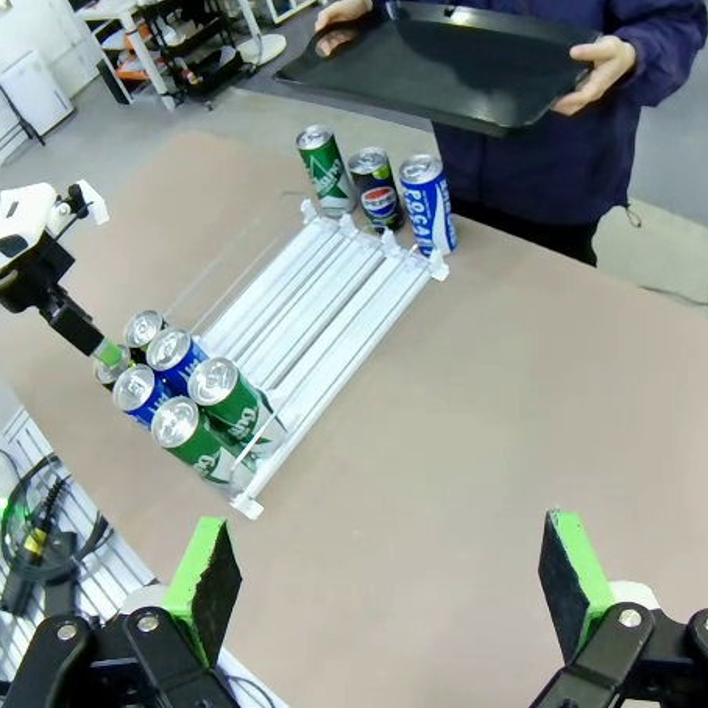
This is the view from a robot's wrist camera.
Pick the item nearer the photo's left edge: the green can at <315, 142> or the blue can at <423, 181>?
the green can
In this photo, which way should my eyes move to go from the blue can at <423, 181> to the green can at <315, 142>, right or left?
left
